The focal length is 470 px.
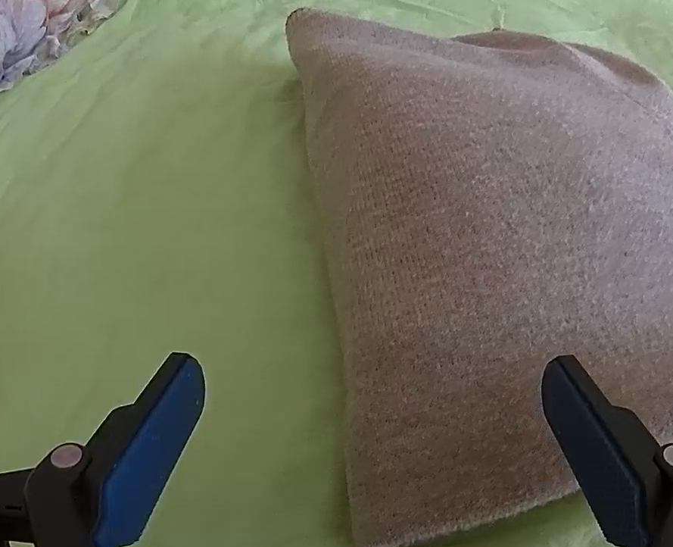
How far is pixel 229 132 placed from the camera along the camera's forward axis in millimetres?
282

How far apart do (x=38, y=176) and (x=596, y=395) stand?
332 mm

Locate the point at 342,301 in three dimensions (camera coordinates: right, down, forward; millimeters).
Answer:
(2, 10, 161)

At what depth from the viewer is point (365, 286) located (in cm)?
15.5

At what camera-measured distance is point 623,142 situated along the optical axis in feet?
0.571

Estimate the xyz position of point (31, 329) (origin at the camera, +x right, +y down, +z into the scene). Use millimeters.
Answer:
(-152, 31, 198)

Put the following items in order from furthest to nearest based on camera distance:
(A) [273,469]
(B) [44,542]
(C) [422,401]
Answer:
(A) [273,469] > (C) [422,401] > (B) [44,542]

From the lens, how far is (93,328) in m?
0.200

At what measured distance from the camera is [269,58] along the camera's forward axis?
1.112 ft

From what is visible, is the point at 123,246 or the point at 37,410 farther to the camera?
the point at 123,246

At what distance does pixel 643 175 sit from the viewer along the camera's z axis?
16.6 centimetres

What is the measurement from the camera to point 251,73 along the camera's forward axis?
0.326m

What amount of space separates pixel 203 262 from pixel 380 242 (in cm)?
10.0

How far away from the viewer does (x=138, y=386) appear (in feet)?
0.597

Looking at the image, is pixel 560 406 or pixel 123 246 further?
pixel 123 246

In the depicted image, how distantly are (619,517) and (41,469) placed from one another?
103 mm

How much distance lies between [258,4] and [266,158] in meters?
0.258

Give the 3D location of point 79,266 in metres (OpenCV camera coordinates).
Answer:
(-0.136, -0.001, 0.223)

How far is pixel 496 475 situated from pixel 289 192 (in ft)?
0.569

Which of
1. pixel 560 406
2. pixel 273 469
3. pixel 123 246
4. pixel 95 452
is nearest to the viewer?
pixel 95 452

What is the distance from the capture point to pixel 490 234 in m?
0.151

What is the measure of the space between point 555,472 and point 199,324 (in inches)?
5.93

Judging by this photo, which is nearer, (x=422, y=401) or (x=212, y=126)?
(x=422, y=401)
